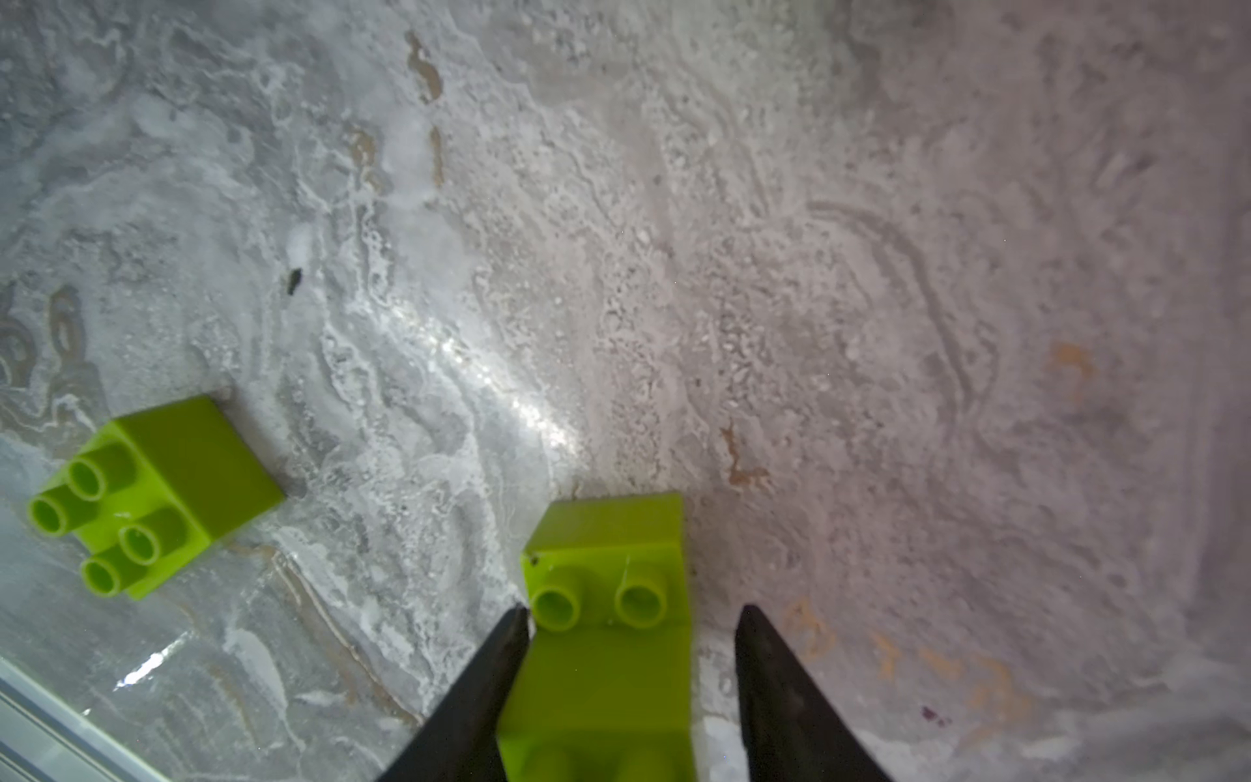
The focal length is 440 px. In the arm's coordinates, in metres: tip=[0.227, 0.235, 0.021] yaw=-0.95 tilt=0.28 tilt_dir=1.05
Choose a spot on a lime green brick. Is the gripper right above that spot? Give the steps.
Lime green brick: at (163, 481)
Where the gripper would land: (628, 633)
Error right in the picture ≈ -0.100 m
Error up in the picture ≈ 0.030 m
Picture right, in the arm's axes = (cos(yaw), sin(yaw)) = (cos(-0.95), sin(-0.95)) = (0.582, -0.813)
Picture up, in the arm's axes = (-sin(yaw), cos(yaw)) = (0.813, 0.582)
Move = error right × picture right + error up × picture up = -0.100 × (0.582, -0.813) + 0.030 × (0.813, 0.582) = (-0.034, 0.099) m
New position = tip + move = (0.227, 0.235) + (-0.034, 0.099) = (0.193, 0.334) m
Length of the move = √((-0.034)² + 0.099²) = 0.105 m
Lined up (within 0.02 m)? 0.105 ≥ 0.02, so no
